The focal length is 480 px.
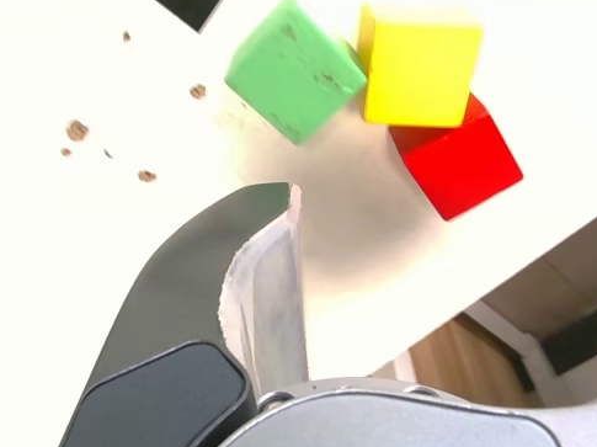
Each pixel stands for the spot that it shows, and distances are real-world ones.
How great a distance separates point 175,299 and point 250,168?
0.176 meters

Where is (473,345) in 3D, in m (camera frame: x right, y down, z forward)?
(0.465, 0.324, 1.272)

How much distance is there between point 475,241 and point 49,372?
1.008 ft

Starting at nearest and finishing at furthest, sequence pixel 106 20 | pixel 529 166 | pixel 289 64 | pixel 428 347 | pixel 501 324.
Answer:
pixel 289 64 < pixel 106 20 < pixel 529 166 < pixel 428 347 < pixel 501 324

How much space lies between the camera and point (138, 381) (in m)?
0.069

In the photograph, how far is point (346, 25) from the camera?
0.702 feet

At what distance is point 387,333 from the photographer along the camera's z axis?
33.0 centimetres

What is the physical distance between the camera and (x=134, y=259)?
286mm

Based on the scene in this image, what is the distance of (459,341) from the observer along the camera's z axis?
4.015 ft

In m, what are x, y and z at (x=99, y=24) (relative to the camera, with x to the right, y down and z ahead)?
(-0.087, -0.087, 0.210)

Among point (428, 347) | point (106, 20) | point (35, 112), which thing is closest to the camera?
point (106, 20)

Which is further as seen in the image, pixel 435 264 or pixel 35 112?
pixel 435 264

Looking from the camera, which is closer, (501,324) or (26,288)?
(26,288)

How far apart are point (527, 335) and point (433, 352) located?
1.538ft

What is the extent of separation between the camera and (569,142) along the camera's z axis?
0.250 meters

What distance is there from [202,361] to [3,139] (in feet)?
0.739

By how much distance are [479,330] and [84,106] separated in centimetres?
130.5

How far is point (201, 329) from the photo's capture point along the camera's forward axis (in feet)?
0.246

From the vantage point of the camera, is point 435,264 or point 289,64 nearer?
point 289,64

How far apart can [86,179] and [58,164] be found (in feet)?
0.051

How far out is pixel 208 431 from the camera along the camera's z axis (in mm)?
61

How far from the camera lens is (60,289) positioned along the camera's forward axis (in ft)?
0.978

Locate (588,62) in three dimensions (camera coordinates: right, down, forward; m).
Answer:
(0.136, -0.076, 0.227)
